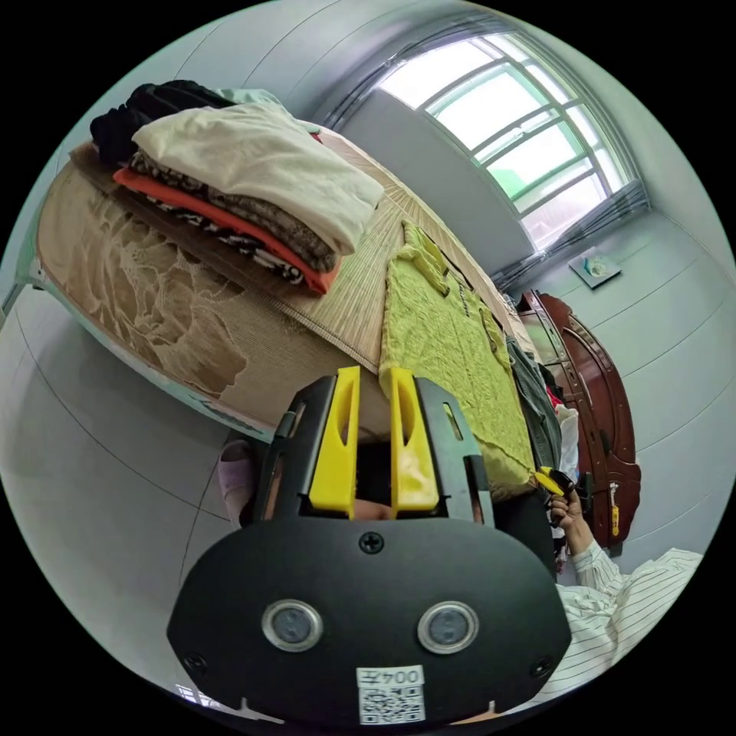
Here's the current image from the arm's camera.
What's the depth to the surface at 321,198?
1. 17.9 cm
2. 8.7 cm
1.
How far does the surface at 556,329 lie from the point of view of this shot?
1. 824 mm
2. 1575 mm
2.
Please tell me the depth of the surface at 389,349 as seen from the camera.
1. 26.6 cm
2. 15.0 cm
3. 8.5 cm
1.
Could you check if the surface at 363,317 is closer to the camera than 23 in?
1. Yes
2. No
1.
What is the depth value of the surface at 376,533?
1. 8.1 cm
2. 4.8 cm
2.
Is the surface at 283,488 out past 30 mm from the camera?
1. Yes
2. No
1.
